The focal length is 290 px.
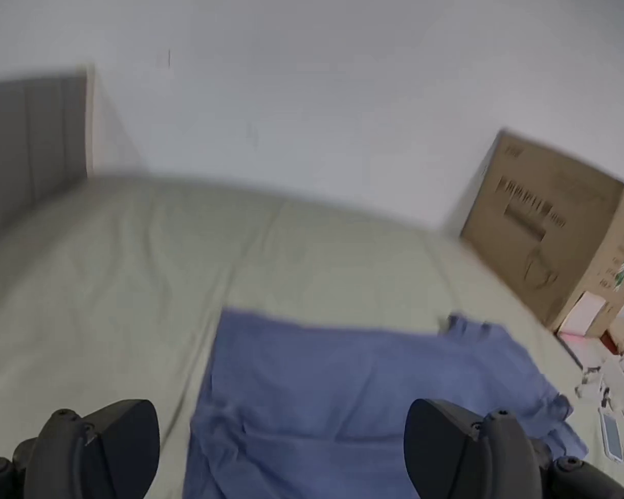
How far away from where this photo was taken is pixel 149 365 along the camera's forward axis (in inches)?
11.96

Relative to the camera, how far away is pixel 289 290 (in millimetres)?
521

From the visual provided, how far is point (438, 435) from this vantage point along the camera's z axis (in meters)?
0.072

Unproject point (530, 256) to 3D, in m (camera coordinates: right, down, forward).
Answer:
(0.730, 0.005, 0.803)

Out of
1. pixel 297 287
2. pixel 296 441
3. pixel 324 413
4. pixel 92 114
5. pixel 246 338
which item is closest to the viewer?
pixel 296 441

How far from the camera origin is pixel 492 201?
3.341 feet

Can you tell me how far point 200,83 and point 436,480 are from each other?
1.025 metres

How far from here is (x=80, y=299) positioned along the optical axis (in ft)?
1.159

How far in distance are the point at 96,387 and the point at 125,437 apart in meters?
0.291

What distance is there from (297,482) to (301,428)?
6.7 centimetres

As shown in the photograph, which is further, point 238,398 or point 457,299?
point 457,299

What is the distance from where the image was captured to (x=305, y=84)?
848mm

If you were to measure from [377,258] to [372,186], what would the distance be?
407 mm

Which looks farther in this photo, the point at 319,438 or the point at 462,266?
the point at 462,266

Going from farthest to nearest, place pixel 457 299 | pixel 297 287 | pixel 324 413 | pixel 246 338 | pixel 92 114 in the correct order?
pixel 92 114
pixel 457 299
pixel 297 287
pixel 246 338
pixel 324 413

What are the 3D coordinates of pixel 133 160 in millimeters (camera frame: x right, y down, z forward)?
(-617, -330, 871)

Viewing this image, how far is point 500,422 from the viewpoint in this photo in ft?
0.195

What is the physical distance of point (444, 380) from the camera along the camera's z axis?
411mm

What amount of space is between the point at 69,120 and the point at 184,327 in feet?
2.599

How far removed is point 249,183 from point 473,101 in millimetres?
903

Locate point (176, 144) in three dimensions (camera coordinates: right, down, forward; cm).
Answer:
(-44.9, -36.5, 87.7)

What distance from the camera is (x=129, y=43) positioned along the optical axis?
0.672 meters

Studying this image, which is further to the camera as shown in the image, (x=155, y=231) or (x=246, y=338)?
(x=155, y=231)
